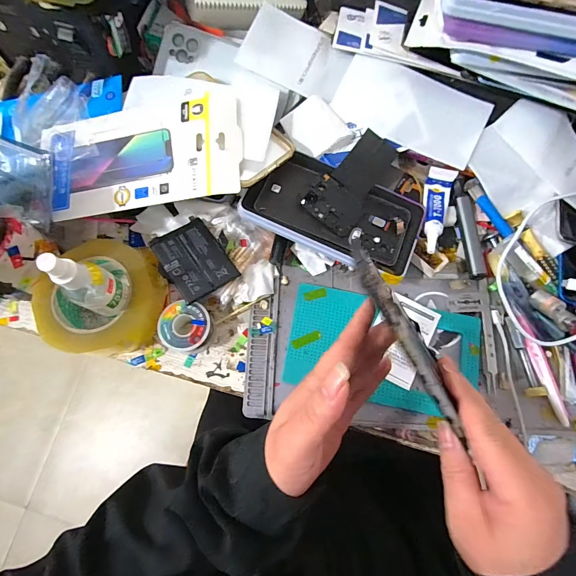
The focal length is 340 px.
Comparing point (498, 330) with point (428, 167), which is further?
point (428, 167)

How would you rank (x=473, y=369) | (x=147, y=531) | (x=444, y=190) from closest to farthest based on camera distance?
(x=147, y=531)
(x=473, y=369)
(x=444, y=190)

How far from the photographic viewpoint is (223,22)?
399 mm

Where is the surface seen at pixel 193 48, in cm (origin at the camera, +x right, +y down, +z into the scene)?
(-11.5, -28.9, 41.6)

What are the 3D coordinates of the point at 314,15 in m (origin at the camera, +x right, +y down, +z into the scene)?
(0.034, -0.347, 0.443)

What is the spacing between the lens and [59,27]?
378 mm

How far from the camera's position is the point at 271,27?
0.403 metres

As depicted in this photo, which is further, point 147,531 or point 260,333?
point 260,333

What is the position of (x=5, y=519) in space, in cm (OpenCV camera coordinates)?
(-84.1, 69.0, 96.7)

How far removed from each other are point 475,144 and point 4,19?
0.563 meters

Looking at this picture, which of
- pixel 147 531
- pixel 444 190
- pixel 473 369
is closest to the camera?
pixel 147 531

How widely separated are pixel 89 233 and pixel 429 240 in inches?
15.75

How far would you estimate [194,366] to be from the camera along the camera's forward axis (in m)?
0.365

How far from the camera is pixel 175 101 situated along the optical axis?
0.369m

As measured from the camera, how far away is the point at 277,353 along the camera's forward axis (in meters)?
0.360

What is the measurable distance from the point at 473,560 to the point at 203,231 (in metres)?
0.364

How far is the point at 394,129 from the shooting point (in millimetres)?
392

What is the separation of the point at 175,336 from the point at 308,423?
198 millimetres

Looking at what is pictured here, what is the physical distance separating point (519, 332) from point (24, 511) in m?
1.309

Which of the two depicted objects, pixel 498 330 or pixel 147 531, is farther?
pixel 498 330

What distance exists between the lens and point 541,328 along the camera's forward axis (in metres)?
0.350

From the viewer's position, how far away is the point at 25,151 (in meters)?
0.343

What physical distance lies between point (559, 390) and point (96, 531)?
43.3 centimetres
